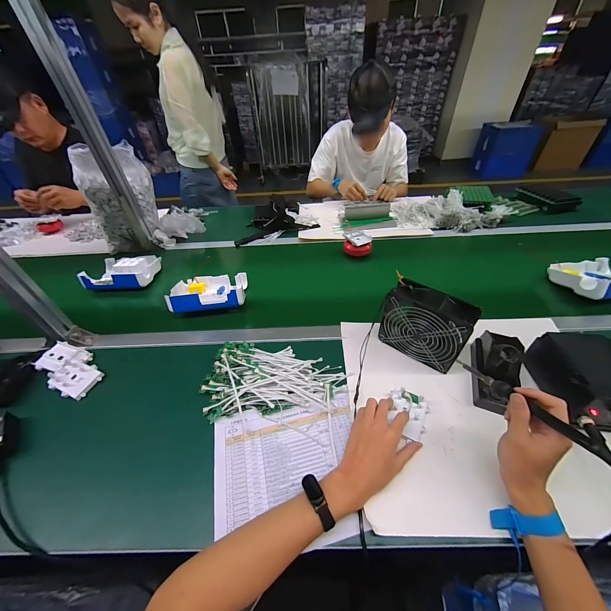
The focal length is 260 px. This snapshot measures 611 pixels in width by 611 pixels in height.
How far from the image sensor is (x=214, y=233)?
1253mm

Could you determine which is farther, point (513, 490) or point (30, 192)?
point (30, 192)

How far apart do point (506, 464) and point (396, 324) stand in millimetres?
257

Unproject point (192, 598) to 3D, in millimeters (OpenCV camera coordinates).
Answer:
(-117, 303, 268)

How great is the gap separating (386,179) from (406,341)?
1.069 metres

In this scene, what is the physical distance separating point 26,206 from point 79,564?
4.045ft

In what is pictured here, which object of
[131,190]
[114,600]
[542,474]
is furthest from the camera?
[131,190]

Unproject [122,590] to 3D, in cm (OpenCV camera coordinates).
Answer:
(-34.8, 54.1, 49.4)

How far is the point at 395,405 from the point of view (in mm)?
459

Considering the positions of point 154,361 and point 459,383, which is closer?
point 459,383

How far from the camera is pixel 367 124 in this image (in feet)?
3.272

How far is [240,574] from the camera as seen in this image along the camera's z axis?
0.954ft

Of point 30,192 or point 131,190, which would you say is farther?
point 30,192

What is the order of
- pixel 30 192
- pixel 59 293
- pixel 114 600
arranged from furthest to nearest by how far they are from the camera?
pixel 30 192 > pixel 59 293 > pixel 114 600

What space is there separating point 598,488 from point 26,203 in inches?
70.77

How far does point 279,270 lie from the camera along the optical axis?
99.0 cm

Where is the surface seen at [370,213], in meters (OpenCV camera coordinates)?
(0.246, -0.350, 0.987)

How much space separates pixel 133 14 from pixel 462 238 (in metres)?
1.403

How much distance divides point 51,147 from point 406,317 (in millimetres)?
1514

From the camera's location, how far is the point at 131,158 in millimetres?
812

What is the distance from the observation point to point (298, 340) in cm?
59.1

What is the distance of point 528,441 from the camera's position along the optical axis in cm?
32.7

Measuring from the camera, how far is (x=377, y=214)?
0.986 m
